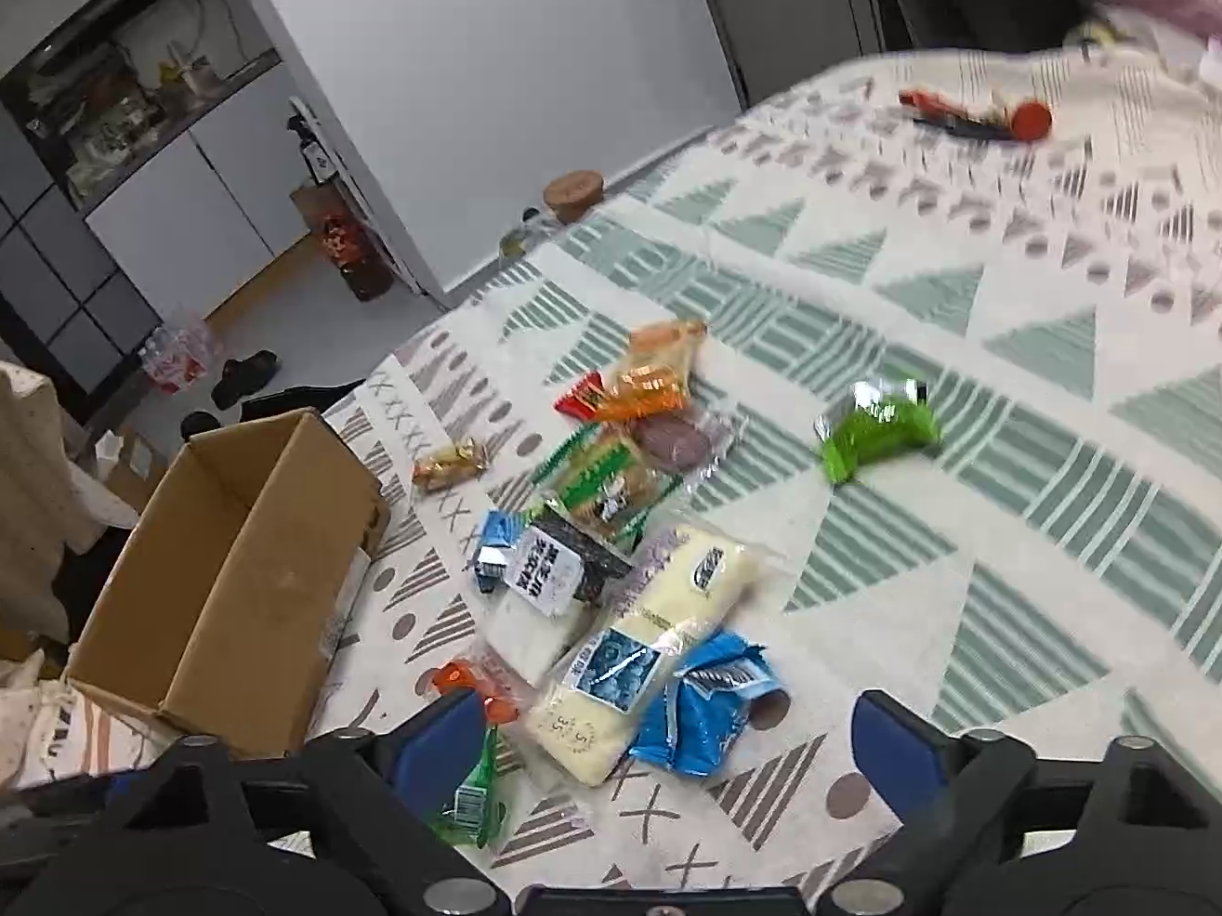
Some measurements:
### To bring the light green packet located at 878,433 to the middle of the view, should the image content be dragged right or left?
Left

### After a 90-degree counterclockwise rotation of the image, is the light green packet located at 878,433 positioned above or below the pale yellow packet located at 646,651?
Above

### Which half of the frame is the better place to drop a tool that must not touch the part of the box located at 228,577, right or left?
Right

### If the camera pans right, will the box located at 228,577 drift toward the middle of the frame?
No

